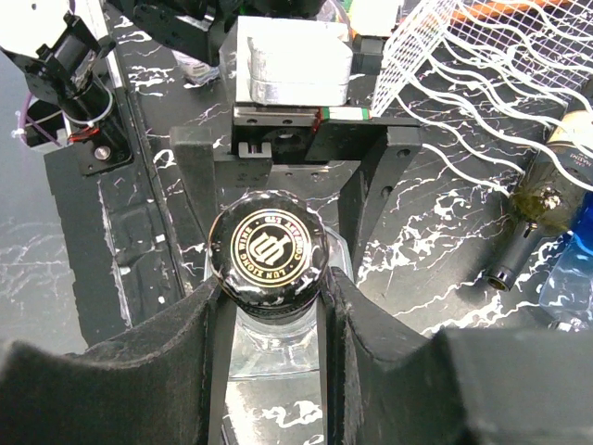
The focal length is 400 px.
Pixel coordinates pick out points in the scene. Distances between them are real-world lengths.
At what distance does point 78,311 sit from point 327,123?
1.298 ft

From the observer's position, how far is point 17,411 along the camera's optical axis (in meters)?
0.036

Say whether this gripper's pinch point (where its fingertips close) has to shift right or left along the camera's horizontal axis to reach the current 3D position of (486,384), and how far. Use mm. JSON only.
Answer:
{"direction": "right", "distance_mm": 21}

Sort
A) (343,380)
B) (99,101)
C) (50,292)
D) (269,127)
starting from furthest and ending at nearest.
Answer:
(99,101)
(50,292)
(269,127)
(343,380)

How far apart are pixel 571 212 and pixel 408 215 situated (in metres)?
0.171

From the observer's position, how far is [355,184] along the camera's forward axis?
0.273 metres

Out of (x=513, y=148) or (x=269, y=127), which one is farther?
(x=513, y=148)

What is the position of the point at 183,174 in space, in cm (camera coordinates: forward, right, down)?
(22.5, -6.3, -2.7)

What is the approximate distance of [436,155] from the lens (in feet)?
1.711

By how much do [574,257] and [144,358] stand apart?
19.54 inches

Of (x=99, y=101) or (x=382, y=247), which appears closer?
(x=382, y=247)

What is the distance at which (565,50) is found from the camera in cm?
57.6

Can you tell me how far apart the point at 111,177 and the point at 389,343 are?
0.526 metres

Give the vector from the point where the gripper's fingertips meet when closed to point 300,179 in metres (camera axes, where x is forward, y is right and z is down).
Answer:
(0.365, 0.012, -0.074)

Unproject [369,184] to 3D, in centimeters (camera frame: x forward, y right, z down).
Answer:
(25.2, 4.6, -2.4)

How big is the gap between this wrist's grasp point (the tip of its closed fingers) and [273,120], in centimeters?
10.0

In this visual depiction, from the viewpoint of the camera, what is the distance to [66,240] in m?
0.494

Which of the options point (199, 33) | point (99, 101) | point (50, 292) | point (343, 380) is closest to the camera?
point (343, 380)

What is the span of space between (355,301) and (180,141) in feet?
0.459

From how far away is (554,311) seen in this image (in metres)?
0.417

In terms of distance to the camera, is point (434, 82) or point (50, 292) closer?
point (50, 292)

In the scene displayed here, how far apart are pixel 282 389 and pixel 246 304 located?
353 mm

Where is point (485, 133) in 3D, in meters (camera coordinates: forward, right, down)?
(0.531, 0.251, -0.119)

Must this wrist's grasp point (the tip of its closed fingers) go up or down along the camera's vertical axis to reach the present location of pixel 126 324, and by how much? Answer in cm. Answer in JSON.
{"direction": "down", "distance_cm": 9.7}

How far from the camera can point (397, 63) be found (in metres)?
0.479

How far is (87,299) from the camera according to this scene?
468 millimetres

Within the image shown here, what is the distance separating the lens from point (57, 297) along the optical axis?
47.0 centimetres
